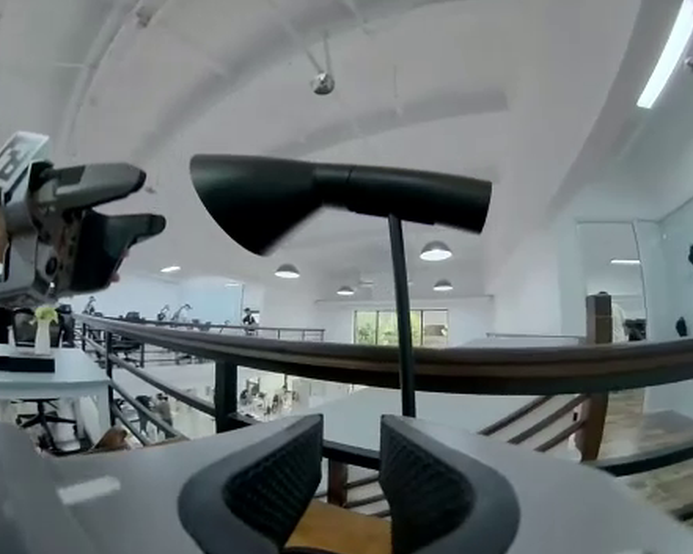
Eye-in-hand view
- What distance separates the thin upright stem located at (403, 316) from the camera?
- Approximately 0.22 metres.
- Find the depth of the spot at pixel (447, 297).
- Approximately 5.63 metres.
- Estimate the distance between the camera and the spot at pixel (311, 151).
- Approximately 3.58 metres.
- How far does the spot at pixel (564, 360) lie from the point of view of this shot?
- Approximately 0.28 metres.
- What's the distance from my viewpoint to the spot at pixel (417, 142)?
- Approximately 3.27 metres.
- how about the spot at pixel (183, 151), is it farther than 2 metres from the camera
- Yep.
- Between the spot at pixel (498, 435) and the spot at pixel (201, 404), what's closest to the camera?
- The spot at pixel (201, 404).
